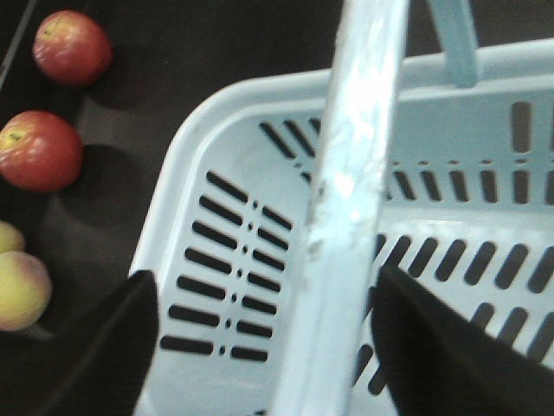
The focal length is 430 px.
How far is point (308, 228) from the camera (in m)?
0.10
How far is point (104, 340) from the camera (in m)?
0.08
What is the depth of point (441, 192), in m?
0.28
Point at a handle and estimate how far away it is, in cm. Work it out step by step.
Pixel: (345, 174)
Edges: (310, 202), (377, 214)
Size in the image = sqrt((377 - 310)^2 + (214 - 202)^2) = 68 px
Actual size ≈ 1.5 cm
Depth = focal length * actual size / size in the image = 430 * 1.5 / 68 = 9.5 cm
